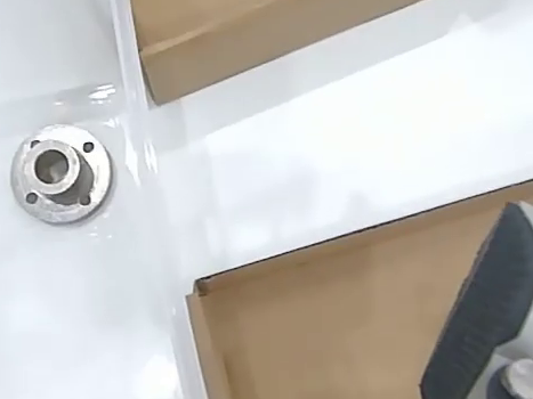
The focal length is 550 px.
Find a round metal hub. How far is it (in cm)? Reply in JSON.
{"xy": [62, 169], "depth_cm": 30.7}
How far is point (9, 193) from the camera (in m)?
0.31
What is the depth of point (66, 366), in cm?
29.6
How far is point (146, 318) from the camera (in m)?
0.30
